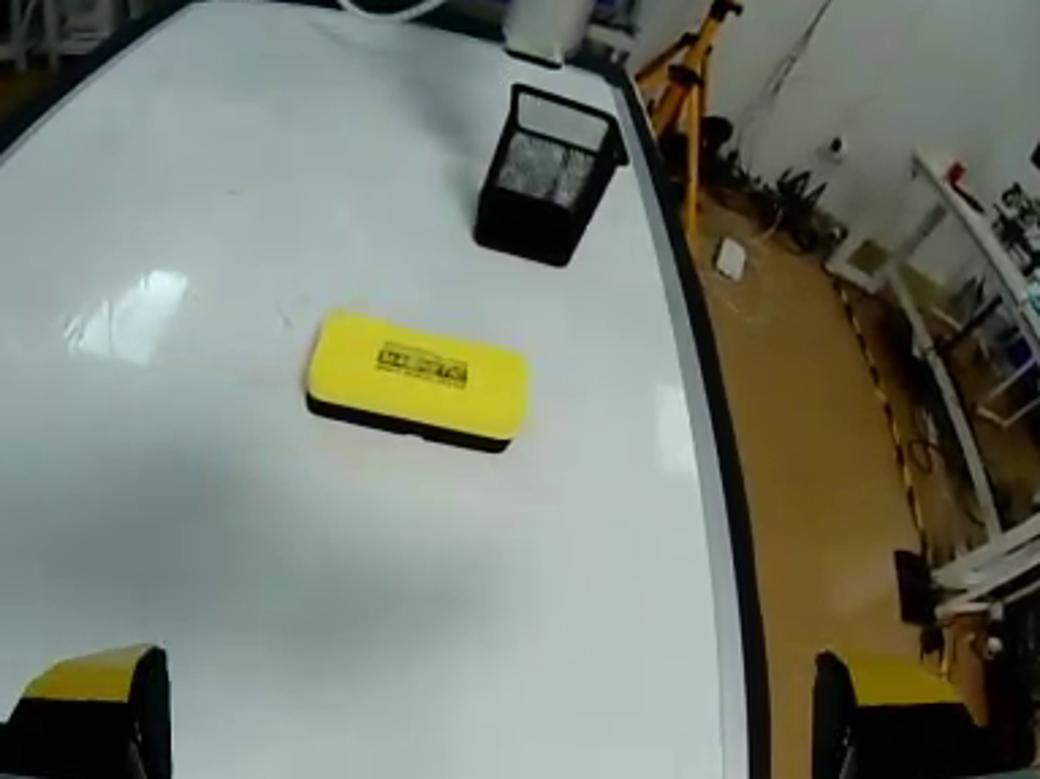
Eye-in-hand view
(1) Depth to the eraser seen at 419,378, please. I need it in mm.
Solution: The depth is 282 millimeters.
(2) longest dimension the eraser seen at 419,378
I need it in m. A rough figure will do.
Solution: I'd put the eraser seen at 419,378 at 0.11 meters.
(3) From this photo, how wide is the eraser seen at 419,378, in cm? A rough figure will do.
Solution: Probably around 5 centimeters.
